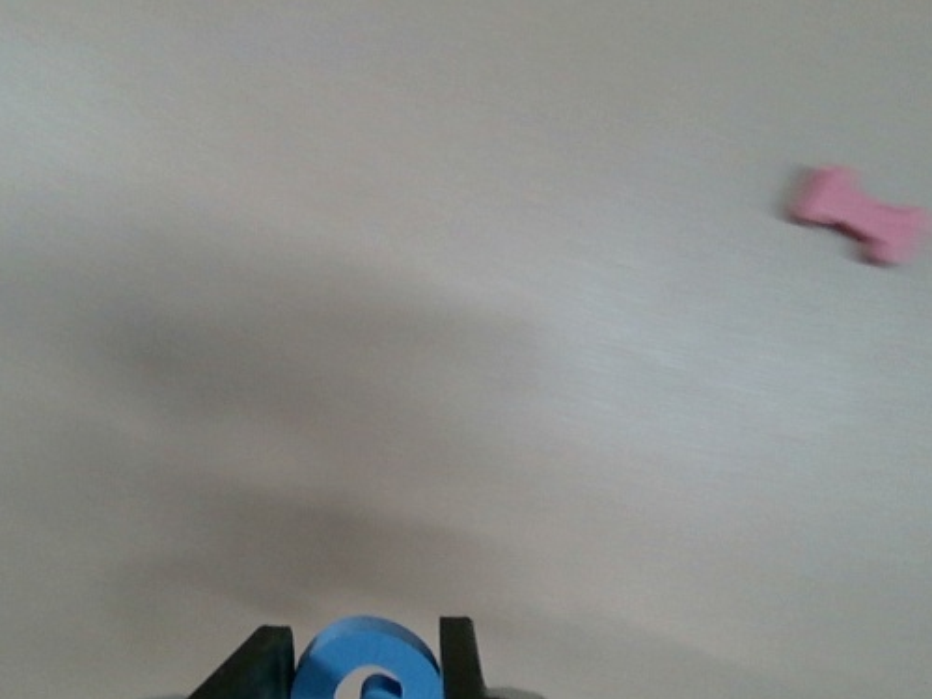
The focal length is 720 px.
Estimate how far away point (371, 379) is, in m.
0.21
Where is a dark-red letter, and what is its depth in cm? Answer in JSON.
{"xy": [860, 217], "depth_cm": 20.0}
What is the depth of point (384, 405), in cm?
21.5
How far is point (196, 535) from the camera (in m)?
0.22
